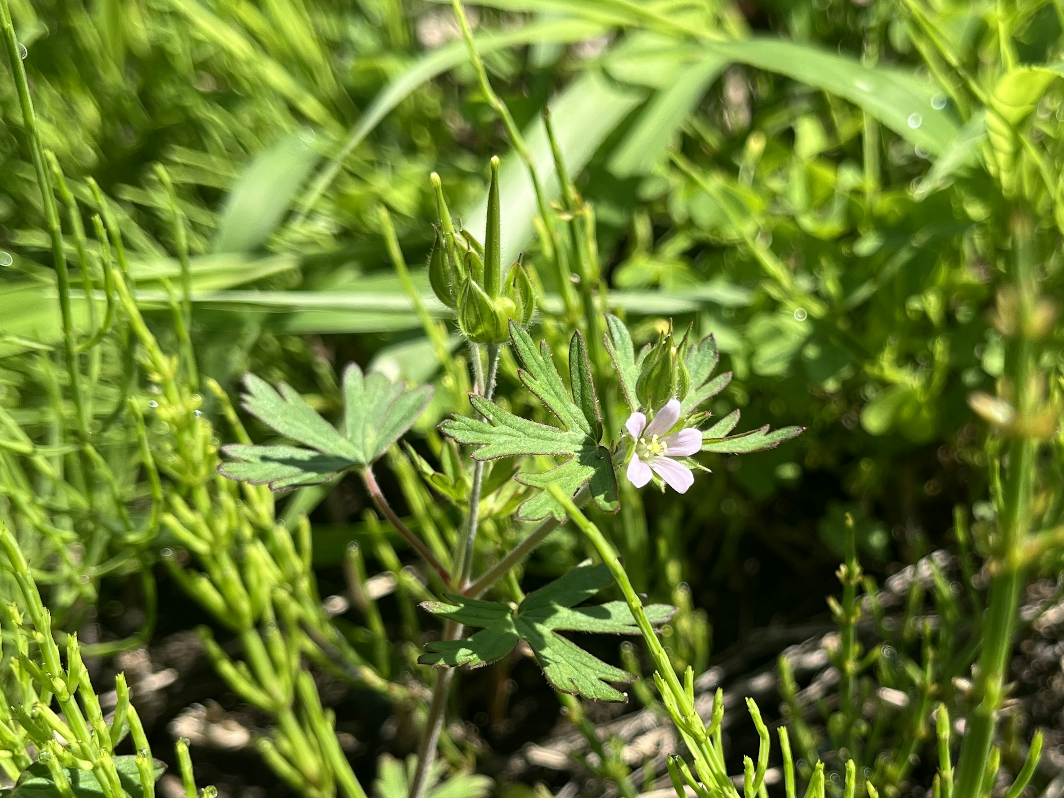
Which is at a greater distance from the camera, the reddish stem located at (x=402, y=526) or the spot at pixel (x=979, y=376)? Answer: the spot at pixel (x=979, y=376)
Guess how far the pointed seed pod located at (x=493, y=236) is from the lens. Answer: roughly 0.162 m
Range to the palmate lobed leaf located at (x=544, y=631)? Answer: roughly 0.170 m
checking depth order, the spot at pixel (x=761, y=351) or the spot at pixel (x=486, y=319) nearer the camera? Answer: the spot at pixel (x=486, y=319)
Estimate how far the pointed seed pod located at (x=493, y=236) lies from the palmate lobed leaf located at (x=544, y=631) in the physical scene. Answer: roughly 0.048 m
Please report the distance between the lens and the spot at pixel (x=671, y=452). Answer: roughly 0.160 m
